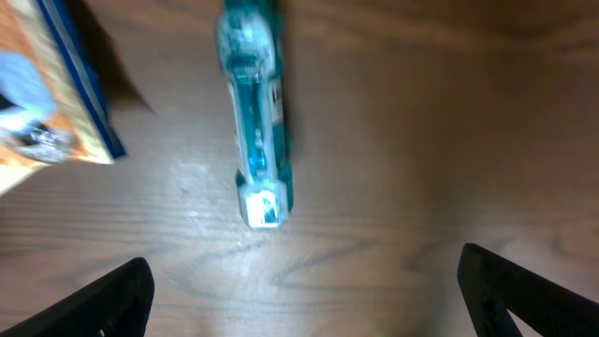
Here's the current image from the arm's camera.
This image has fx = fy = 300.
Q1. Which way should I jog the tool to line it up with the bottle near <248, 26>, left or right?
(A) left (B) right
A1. (A) left

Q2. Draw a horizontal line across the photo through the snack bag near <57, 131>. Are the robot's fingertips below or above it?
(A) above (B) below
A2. (B) below

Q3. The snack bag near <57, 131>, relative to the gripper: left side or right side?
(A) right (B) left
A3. (B) left

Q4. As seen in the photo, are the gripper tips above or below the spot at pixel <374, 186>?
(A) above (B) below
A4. (B) below

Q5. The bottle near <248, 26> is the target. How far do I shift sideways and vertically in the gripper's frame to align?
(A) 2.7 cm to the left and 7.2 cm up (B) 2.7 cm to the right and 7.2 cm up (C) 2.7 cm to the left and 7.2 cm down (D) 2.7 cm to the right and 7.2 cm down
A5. (A) 2.7 cm to the left and 7.2 cm up

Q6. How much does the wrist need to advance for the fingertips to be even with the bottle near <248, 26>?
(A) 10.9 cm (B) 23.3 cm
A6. (A) 10.9 cm

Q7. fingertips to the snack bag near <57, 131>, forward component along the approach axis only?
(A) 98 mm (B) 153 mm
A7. (A) 98 mm

